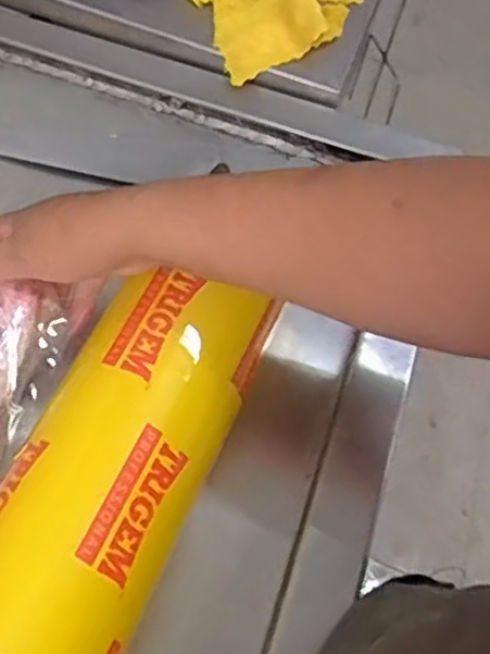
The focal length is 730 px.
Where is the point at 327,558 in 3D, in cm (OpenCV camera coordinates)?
(4.6, 13.5, 49.6)

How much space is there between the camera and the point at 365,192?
38.8 cm

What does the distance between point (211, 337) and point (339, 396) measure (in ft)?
0.369

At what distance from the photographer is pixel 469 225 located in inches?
14.62

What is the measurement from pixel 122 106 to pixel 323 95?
0.179m

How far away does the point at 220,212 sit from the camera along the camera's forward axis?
40.3cm

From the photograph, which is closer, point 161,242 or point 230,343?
point 161,242

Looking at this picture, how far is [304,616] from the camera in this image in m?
0.479

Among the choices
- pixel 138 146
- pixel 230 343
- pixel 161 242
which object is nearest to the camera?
pixel 161 242

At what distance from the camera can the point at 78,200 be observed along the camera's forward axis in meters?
0.439

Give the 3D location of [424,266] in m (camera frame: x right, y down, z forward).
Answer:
(0.086, -0.032, 0.376)

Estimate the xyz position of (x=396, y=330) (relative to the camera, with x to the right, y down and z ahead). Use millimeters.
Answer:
(79, -1, 418)

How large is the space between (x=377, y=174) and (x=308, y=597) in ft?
0.831

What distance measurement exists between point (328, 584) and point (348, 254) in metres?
0.214

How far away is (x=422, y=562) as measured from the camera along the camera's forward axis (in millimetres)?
1457

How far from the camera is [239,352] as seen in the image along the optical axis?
47.5cm

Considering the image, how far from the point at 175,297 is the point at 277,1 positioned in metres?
0.331

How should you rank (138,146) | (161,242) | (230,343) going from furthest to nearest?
(138,146), (230,343), (161,242)

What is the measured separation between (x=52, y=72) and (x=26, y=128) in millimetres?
65

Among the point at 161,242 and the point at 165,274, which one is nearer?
the point at 161,242

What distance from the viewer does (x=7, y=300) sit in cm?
47.0

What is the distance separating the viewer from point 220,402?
1.527 ft
